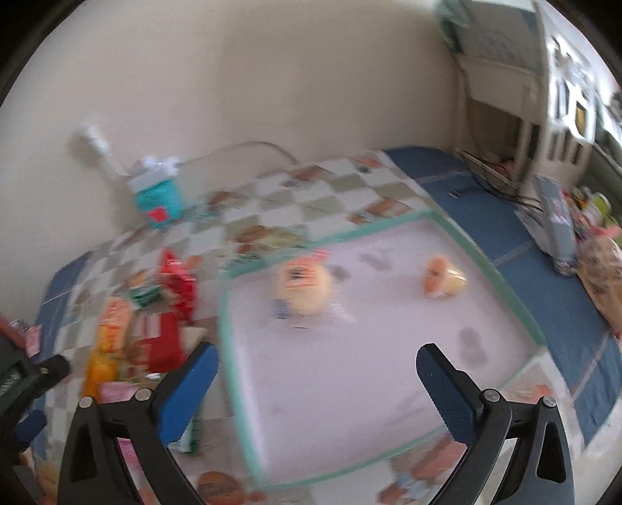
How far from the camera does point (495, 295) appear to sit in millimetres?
221

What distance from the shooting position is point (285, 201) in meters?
0.409

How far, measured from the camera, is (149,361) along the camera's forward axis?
189 mm

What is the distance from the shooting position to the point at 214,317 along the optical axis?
0.268 m

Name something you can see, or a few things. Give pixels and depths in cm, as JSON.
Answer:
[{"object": "green-rimmed tray", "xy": [499, 281], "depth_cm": 21.4}]

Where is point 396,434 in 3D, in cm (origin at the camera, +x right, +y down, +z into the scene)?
(6.9, 13.7, 16.1)

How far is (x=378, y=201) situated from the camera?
37.0cm

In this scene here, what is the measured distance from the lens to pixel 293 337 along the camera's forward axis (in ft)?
0.780

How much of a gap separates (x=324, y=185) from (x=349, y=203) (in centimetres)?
8.3

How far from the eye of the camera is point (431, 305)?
0.778 feet

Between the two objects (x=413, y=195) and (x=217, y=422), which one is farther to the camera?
(x=413, y=195)

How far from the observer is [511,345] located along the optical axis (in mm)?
185

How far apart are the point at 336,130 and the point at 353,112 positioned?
0.060 m

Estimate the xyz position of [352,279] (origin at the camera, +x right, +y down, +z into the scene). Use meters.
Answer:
(0.043, 0.006, 0.275)

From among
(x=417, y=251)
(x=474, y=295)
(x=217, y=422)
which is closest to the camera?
(x=217, y=422)

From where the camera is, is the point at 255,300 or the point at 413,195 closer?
the point at 255,300

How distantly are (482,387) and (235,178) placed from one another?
0.564 meters

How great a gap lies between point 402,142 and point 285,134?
0.974ft
